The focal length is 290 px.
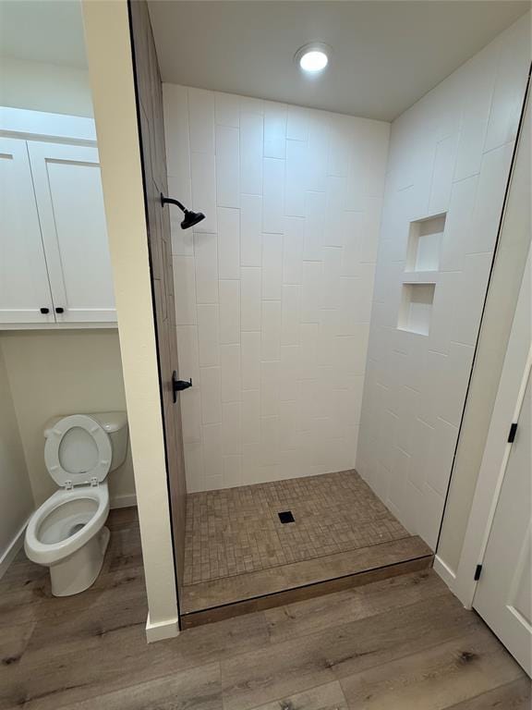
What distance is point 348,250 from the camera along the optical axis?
187 cm

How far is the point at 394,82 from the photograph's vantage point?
1.39 m

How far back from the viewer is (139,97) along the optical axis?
2.71 feet

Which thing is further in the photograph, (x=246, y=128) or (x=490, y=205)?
(x=246, y=128)

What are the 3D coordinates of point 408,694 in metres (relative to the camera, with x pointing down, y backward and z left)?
(1.31, -1.12, -0.55)

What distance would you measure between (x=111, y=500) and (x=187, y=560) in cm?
80

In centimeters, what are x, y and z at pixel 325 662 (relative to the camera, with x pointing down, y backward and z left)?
(128, -122, -25)

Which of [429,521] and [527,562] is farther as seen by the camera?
[429,521]

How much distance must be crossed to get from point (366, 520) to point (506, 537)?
76cm

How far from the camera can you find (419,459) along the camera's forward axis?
5.39ft

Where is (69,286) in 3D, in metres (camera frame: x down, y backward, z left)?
(-0.34, -1.43, 0.97)

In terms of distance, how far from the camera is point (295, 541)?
1679 mm

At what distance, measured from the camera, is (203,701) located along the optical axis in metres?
1.09

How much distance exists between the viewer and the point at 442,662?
122cm

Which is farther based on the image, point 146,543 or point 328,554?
point 328,554

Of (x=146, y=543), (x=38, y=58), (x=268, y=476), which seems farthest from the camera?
(x=268, y=476)

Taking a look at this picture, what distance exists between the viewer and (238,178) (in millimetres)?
1609

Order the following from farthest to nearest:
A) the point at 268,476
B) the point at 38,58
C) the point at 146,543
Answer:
the point at 268,476 > the point at 38,58 > the point at 146,543

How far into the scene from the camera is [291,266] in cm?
180

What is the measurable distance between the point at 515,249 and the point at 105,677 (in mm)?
2335

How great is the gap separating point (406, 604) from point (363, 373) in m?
1.29

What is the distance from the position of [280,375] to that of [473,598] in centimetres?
149

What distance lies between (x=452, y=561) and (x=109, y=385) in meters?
2.14
